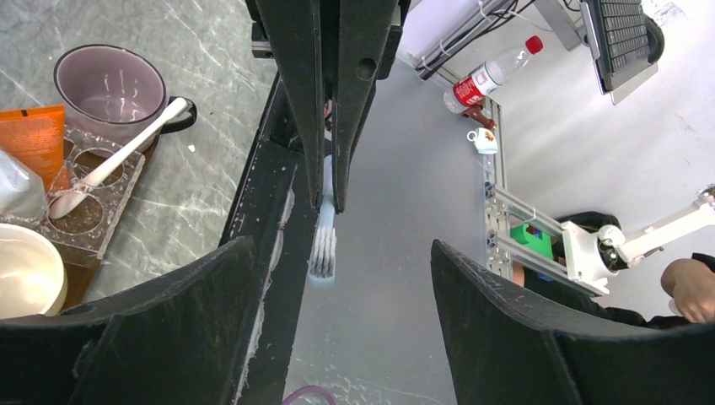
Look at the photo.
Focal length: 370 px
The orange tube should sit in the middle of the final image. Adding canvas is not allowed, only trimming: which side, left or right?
right
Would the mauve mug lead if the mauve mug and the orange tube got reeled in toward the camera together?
no
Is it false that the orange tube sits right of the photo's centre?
yes
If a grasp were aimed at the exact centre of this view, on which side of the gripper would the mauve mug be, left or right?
left
